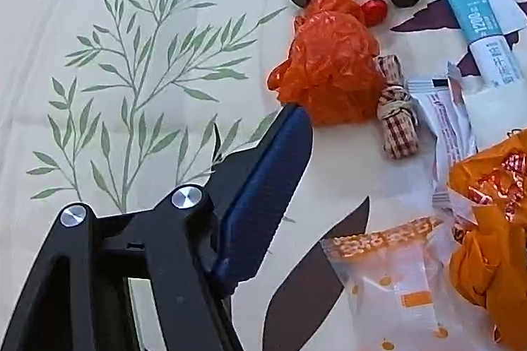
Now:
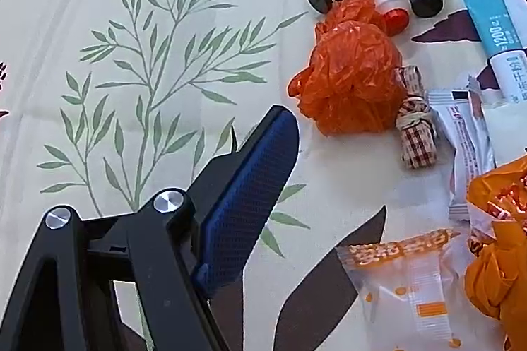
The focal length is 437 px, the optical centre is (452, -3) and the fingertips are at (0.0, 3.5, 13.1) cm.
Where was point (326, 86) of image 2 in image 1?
[304, 77]
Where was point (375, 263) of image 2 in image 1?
[359, 254]
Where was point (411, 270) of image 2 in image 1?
[395, 260]
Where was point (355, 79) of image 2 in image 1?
[332, 69]
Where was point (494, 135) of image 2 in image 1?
[475, 121]
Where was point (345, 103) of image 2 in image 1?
[323, 94]
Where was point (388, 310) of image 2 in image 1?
[373, 301]
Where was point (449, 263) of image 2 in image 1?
[433, 251]
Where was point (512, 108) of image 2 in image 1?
[493, 93]
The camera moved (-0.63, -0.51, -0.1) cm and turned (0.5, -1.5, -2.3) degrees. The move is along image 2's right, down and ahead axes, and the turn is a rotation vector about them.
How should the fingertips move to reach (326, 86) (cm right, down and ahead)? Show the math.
Same point in image 1: (304, 77)
Lens distortion: too large to triangulate
Depth: about 18.7 cm
Right of the camera: about -5.6 cm
Down from the camera: about 4.0 cm
From the fingertips = (right, down, depth) - fingertips = (-5.6, 4.0, 18.7) - (0.0, 3.5, 13.1) = (-5.6, 0.5, 5.6) cm
Between the fingers? no
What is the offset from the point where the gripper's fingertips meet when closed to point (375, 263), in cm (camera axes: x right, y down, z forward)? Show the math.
Same point in image 1: (359, 254)
Lens distortion: too large to triangulate
Depth: about 15.1 cm
Right of the camera: about -3.1 cm
Down from the camera: about 10.8 cm
From the fingertips = (right, down, depth) - fingertips = (-3.1, 10.8, 15.1) - (0.0, 3.5, 13.1) = (-3.1, 7.3, 2.0) cm
Between the fingers? no
